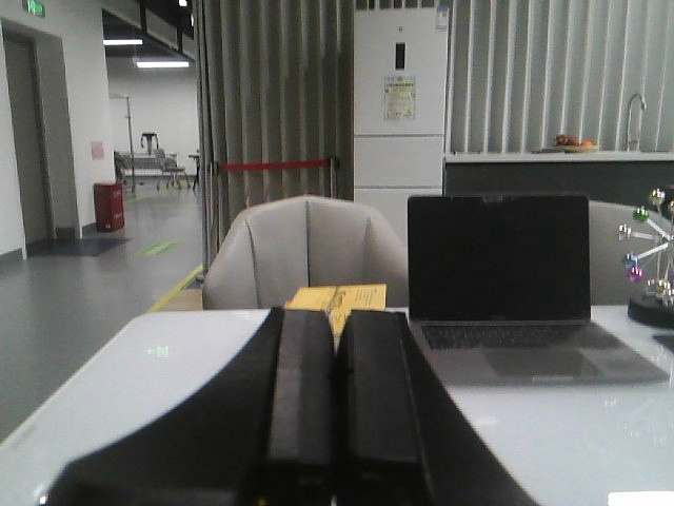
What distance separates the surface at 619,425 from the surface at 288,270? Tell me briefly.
Just about 78.4 centimetres.
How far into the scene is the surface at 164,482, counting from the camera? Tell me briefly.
Its depth is about 6.1 centimetres.
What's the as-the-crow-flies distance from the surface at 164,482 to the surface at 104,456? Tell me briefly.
Close to 1.0 centimetres.
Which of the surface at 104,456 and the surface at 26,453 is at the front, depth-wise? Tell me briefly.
It looks like the surface at 104,456 is nearer.
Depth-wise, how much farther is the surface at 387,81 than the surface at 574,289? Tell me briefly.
I'd say 237.9 centimetres.
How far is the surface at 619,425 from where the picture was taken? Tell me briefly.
That's 55.6 centimetres.
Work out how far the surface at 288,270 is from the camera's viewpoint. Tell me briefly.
About 121.0 centimetres from the camera.
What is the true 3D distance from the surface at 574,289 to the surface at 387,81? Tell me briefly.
Around 258.9 centimetres.
